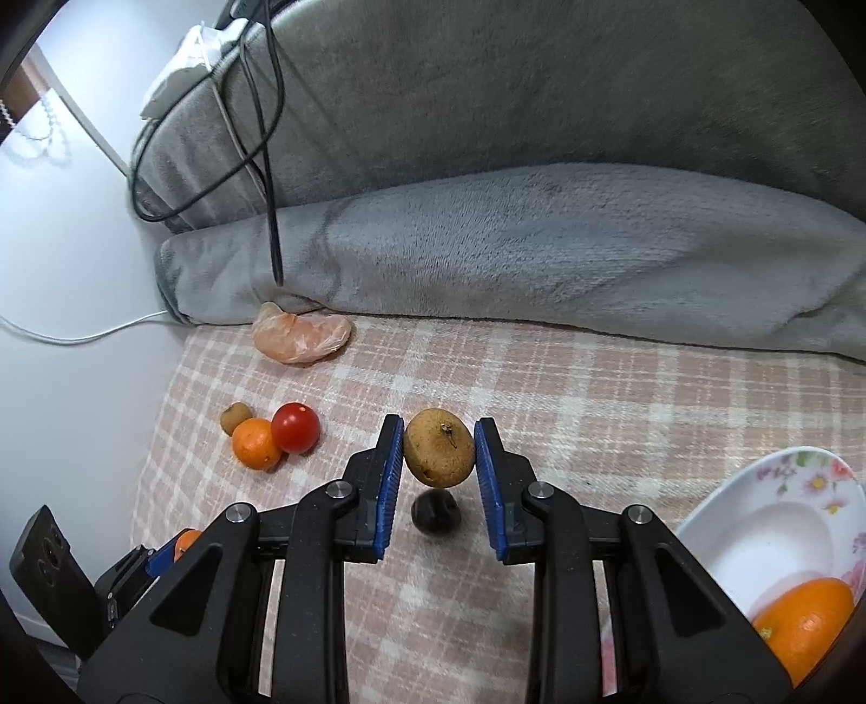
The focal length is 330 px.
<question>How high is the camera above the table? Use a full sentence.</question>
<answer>The lens's height over the table is 16.8 centimetres.</answer>
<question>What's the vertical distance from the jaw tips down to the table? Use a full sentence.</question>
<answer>The tool tip's height over the table is 4.5 centimetres.</answer>
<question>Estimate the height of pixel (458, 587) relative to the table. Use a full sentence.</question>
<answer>Measured up from the table, pixel (458, 587) is at 0.0 centimetres.</answer>
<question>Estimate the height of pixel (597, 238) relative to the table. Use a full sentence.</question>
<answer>Relative to the table, the height of pixel (597, 238) is 5.1 centimetres.</answer>
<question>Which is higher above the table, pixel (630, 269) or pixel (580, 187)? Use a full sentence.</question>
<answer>The one that's higher is pixel (580, 187).</answer>
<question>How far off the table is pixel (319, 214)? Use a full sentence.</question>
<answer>Relative to the table, the height of pixel (319, 214) is 6.6 centimetres.</answer>
